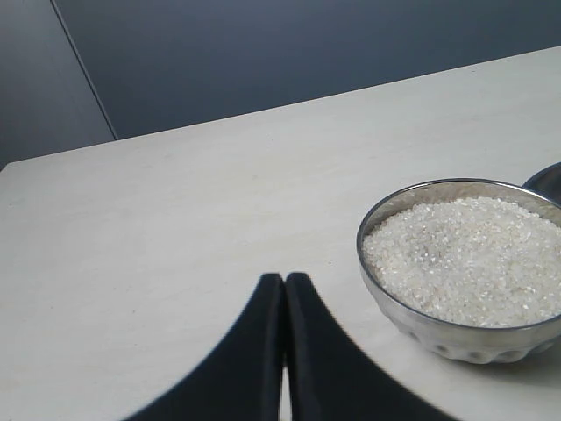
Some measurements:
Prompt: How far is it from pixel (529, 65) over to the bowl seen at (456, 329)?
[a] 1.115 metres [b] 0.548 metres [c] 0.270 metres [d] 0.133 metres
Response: [b] 0.548 metres

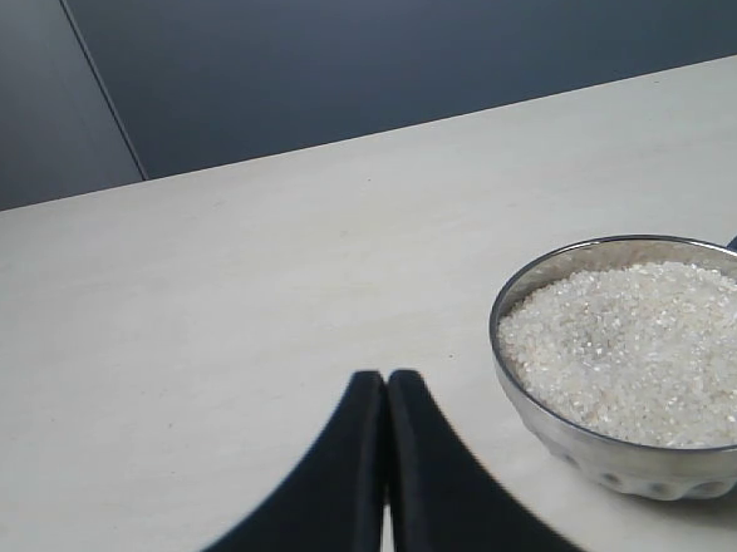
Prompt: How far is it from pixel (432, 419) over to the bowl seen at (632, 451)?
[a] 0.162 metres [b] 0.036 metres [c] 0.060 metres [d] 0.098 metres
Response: [a] 0.162 metres

